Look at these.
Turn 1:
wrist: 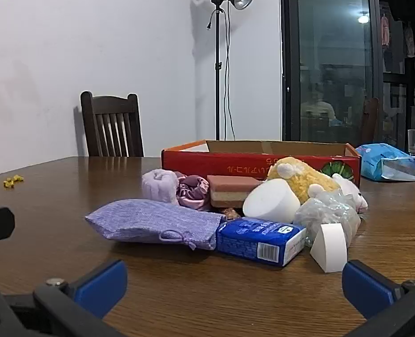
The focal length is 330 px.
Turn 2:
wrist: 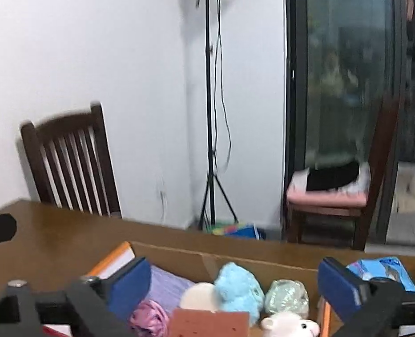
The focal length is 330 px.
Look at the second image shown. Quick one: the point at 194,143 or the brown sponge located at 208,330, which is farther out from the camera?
The point at 194,143
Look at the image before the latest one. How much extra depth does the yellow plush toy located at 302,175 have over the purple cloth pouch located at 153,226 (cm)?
6.7cm
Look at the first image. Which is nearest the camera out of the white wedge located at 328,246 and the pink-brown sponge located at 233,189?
The white wedge
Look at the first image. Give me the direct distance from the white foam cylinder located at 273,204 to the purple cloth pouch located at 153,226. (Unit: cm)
12.5cm
